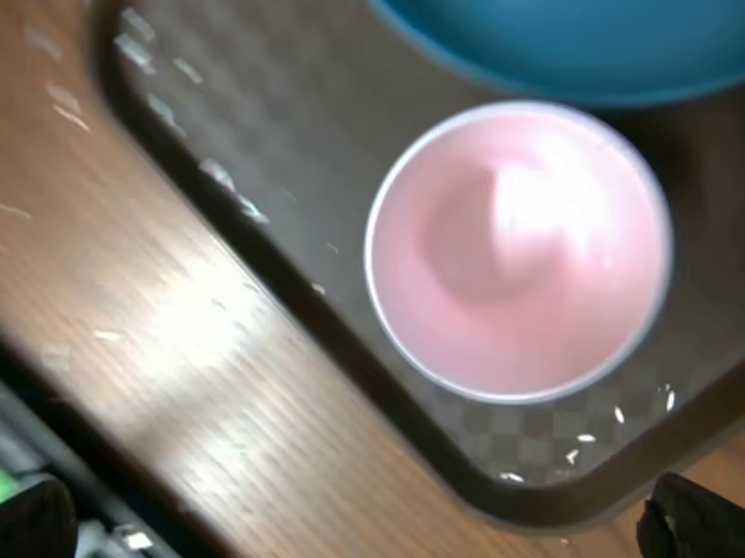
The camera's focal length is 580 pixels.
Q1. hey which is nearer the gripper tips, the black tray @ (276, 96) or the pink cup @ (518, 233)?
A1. The pink cup.

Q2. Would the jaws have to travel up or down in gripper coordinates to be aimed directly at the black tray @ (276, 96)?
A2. Up.

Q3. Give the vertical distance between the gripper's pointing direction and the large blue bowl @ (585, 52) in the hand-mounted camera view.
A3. 7.2 cm up.

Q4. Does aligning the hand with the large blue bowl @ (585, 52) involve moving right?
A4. Yes.

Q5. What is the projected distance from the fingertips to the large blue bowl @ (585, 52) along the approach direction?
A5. 16.1 cm.

